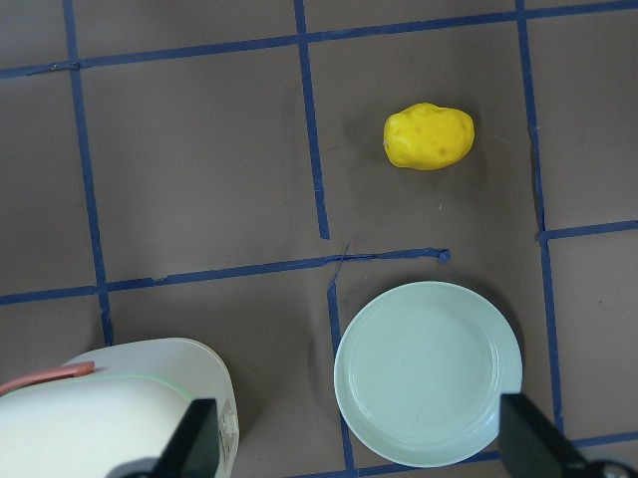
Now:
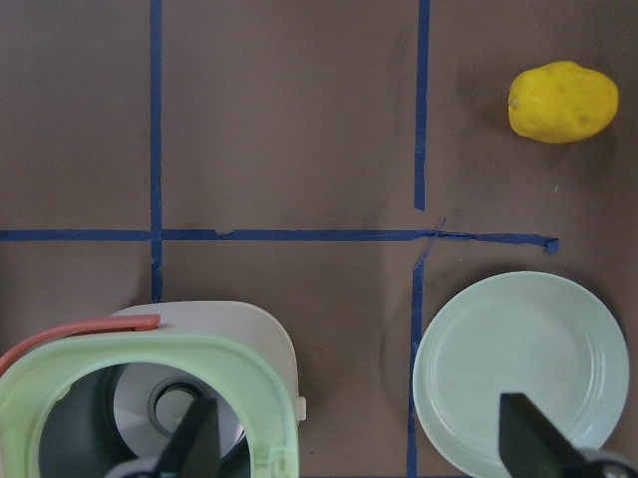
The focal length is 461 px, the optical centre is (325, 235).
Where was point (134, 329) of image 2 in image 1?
[72, 375]
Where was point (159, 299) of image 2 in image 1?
[112, 342]
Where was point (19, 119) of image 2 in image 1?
out of view
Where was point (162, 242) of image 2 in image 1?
[108, 293]
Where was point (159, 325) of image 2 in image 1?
[94, 369]
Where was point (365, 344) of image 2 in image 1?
[294, 360]
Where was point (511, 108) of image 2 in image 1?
[385, 146]
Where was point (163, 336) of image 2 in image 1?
[97, 378]
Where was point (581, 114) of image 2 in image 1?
[440, 146]
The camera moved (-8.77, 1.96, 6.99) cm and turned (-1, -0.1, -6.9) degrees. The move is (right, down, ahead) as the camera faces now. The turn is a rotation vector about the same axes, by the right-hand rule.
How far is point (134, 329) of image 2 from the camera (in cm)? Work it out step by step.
In image 1: (72, 375)
Lens distortion: small
With the camera's turn undone = (72, 375) rotated by (1, 0.1, 6.9) degrees = (60, 335)
Shift in x = 60 - 134 = -74 px
Pixels from centre = 60 - 325 = -265 px
Depth = (focal length * move right - pixels from centre * move ahead) / shift = (461 * (-8.77) - (-265) * 6.99) / (-74) = (-4042.97 - (-1852.35)) / (-74) = -2190.62 / (-74) = 29.6 cm
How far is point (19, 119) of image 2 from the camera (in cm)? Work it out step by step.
In image 1: out of view, so can't triangulate
Depth ~ 42.0 cm
